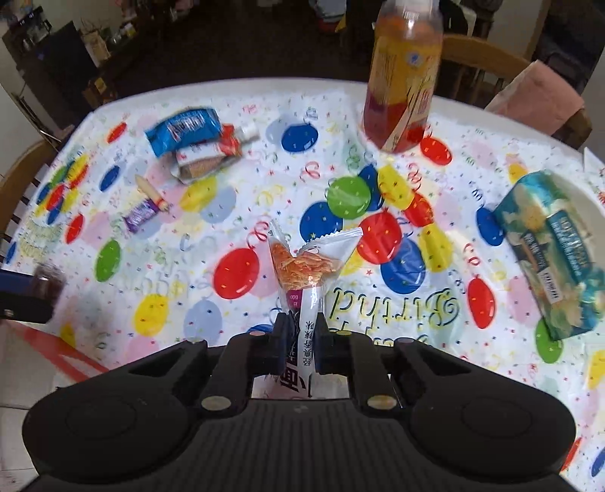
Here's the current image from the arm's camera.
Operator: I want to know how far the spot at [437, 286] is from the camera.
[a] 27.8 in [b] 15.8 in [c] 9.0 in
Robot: [c]
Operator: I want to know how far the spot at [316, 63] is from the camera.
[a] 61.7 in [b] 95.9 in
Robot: [a]
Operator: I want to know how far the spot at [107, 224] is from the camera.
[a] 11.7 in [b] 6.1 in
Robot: [a]
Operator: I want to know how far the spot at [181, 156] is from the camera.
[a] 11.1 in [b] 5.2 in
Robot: [a]
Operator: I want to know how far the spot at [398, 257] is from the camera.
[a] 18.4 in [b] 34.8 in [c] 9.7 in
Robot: [c]
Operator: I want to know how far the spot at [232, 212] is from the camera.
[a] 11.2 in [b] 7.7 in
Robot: [a]
